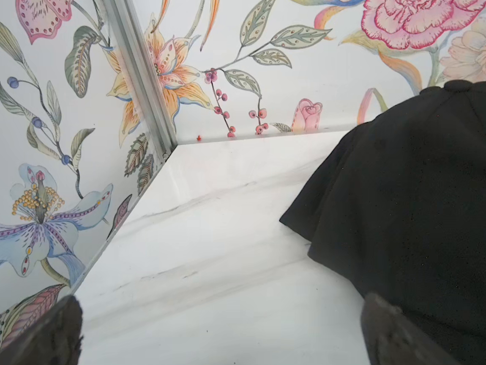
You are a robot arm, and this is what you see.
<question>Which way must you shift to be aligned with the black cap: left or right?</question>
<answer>right</answer>
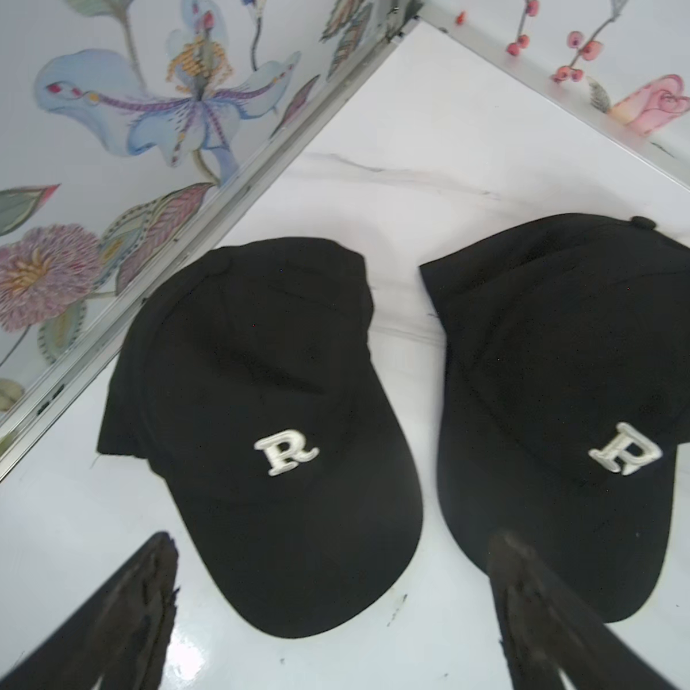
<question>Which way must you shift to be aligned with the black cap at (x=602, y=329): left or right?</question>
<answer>right</answer>
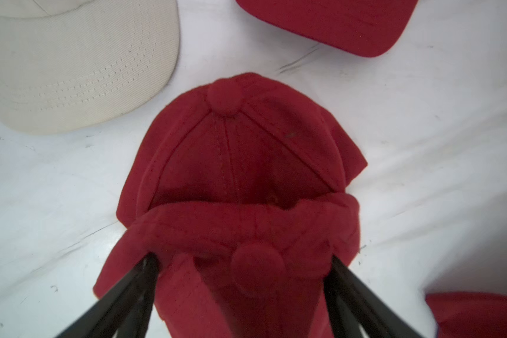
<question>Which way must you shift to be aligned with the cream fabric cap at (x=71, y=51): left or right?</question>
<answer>left</answer>
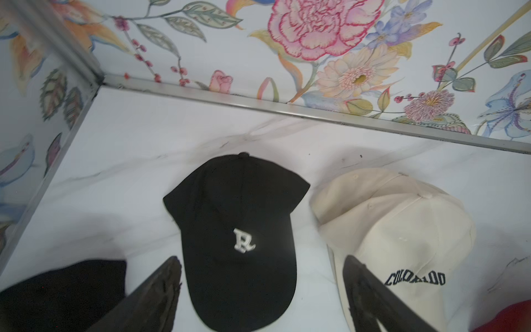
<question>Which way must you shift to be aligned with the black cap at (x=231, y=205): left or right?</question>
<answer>left</answer>
